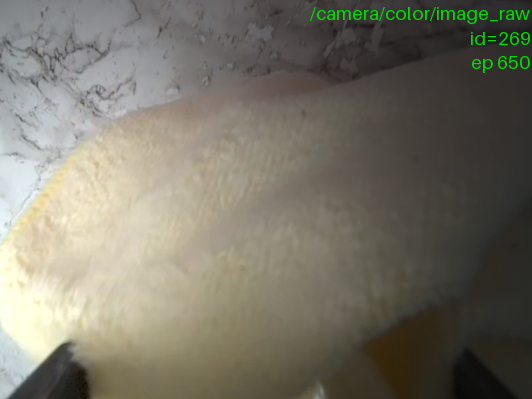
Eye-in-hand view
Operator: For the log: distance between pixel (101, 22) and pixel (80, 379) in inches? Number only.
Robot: 8.8
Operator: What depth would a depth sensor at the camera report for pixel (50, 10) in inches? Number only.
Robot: 10.4
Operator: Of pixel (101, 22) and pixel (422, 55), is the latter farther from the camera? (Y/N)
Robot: N
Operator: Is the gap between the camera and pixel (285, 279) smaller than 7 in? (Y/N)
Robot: Y
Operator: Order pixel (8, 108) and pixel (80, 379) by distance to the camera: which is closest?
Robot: pixel (80, 379)
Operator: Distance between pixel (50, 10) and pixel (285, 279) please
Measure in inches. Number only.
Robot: 10.4
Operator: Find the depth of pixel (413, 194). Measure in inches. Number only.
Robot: 3.2
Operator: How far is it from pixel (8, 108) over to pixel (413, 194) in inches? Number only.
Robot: 10.7
